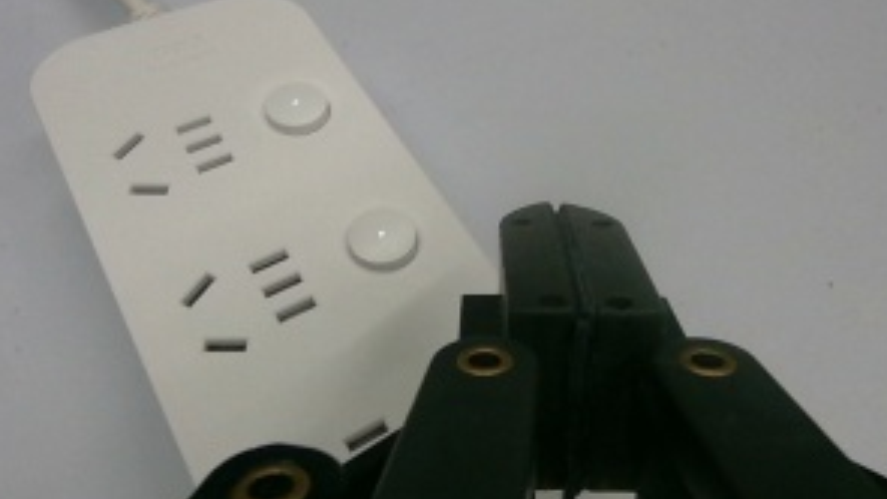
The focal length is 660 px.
The real width of the power strip is roughly 0.07 m.
From the viewpoint of this photo, the power strip is 0.13 m away.
